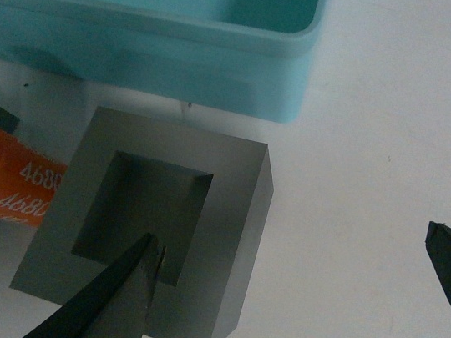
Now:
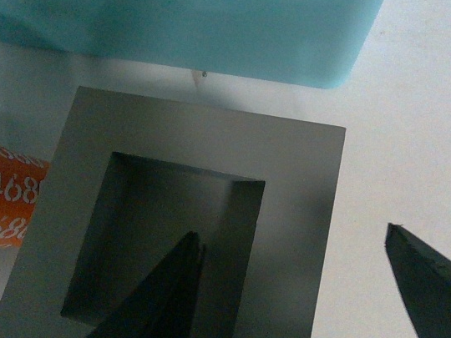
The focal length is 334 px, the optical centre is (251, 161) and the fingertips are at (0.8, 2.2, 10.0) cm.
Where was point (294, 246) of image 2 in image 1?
[226, 217]
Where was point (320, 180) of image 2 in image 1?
[246, 177]
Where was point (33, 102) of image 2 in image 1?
[53, 115]
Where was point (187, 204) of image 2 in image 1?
[164, 187]
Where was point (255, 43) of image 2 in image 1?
[223, 87]
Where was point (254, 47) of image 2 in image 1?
[223, 89]
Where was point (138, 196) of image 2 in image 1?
[130, 180]
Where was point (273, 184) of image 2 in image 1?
[217, 177]
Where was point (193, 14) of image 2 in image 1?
[179, 65]
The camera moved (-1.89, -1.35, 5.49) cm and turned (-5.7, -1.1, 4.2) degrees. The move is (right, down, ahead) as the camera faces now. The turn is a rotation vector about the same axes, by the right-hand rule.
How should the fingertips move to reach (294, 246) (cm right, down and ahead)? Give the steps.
Match in image 1: (226, 217)
Lens distortion: small
With the camera's turn undone = (226, 217) rotated by (5.7, 1.1, -4.2) degrees = (236, 185)
Disparity in y = 185 − 246 = -61 px
Pixels from centre = 185 − 161 = 24 px
Depth = (focal length × move down − pixels from centre × move ahead) / disparity = (334 × (-1.35) − 24 × 5.49) / (-61) = (-450.9 − 131.76) / (-61) = -582.66 / (-61) = 9.6 cm
Right of the camera = (x − centre x) × depth / focal length = (294 − 251) × 9.6 / 334 = 1.2 cm
Down from the camera = (y − centre y) × depth / focal length = (246 − 161) × 9.6 / 334 = 2.4 cm
Offset = (right, down, depth) − fingertips = (1.2, 2.4, 9.6) − (0.8, 2.2, 10.0) = (0.4, 0.2, -0.4) cm
If I closed now, would that point be between the fingertips? yes
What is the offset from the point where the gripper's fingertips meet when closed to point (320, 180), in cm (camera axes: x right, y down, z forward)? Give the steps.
Match in image 1: (246, 177)
Lens distortion: small
With the camera's turn undone = (246, 177) rotated by (5.7, 1.1, -4.2) degrees = (252, 144)
Disparity in x = 252 − 320 = -68 px
Pixels from centre = 252 − 251 = 1 px
Depth = (focal length × move right − pixels from centre × move ahead) / disparity = (334 × (-1.89) − 1 × 5.49) / (-68) = (-631.26 − 5.49) / (-68) = -636.75 / (-68) = 9.4 cm
Right of the camera = (x − centre x) × depth / focal length = (320 − 251) × 9.4 / 334 = 1.9 cm
Down from the camera = (y − centre y) × depth / focal length = (180 − 161) × 9.4 / 334 = 0.5 cm
Offset = (right, down, depth) − fingertips = (1.9, 0.5, 9.4) − (0.8, 2.2, 10.0) = (1.1, -1.7, -0.6) cm
If I closed now, would that point be between the fingertips? no
